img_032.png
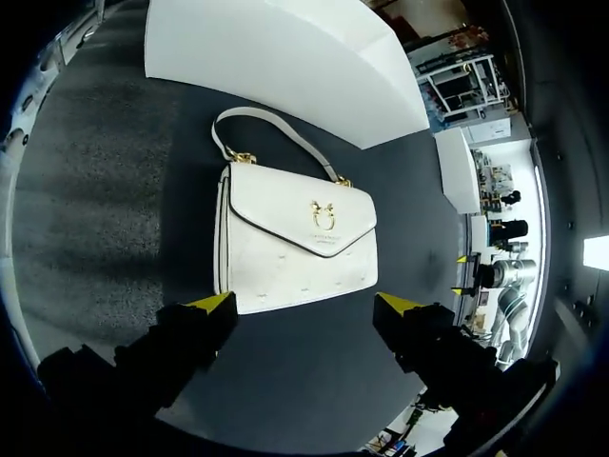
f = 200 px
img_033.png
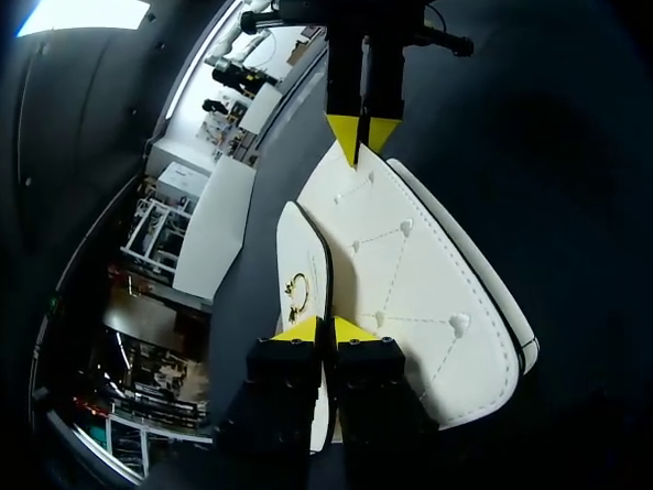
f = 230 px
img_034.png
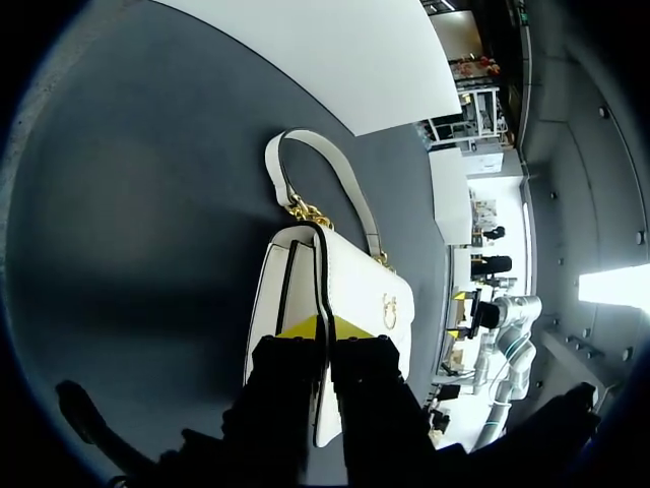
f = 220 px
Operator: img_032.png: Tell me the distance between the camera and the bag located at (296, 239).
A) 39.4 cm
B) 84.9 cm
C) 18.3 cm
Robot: C
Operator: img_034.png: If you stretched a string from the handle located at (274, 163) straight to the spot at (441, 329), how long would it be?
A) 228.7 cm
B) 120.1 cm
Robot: B
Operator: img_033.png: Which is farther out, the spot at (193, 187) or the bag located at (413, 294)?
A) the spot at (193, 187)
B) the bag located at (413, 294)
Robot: A
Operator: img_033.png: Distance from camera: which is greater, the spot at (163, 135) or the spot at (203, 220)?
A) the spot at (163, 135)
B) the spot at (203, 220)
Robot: A
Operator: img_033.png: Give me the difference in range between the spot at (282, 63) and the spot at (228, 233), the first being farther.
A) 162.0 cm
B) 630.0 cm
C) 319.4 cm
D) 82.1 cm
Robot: C
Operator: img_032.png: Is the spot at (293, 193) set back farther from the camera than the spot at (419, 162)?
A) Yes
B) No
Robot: B
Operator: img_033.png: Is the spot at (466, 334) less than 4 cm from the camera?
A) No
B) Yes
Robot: A
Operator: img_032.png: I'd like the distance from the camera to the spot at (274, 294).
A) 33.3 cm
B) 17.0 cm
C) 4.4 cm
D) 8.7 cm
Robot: B
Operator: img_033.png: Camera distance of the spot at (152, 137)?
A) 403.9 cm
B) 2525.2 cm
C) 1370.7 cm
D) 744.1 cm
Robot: A
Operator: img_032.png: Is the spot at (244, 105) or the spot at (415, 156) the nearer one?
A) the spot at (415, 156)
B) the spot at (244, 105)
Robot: B
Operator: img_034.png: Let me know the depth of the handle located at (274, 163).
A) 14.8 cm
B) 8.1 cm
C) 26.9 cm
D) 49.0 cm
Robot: A
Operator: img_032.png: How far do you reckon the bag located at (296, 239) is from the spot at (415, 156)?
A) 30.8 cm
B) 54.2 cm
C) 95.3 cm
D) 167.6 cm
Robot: B
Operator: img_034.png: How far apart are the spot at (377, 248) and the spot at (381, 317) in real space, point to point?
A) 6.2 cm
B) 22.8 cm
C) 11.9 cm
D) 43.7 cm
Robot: C
